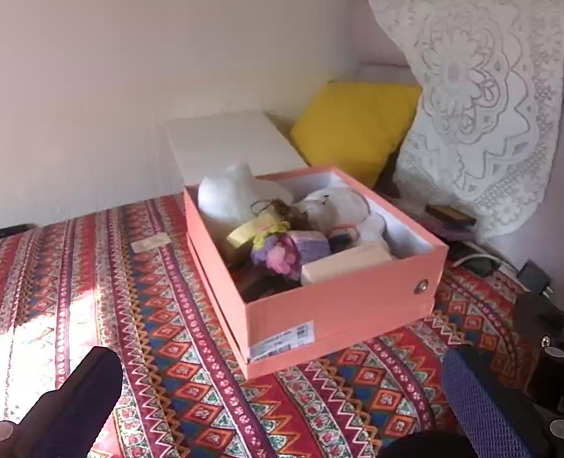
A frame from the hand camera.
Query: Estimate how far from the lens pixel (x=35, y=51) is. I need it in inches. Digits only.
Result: 25.7
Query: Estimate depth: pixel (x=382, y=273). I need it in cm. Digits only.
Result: 42.4
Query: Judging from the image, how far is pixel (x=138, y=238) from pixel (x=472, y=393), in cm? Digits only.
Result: 77.0
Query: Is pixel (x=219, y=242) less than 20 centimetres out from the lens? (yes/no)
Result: no
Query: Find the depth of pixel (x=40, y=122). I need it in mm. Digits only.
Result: 750
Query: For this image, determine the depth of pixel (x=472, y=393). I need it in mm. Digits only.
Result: 76
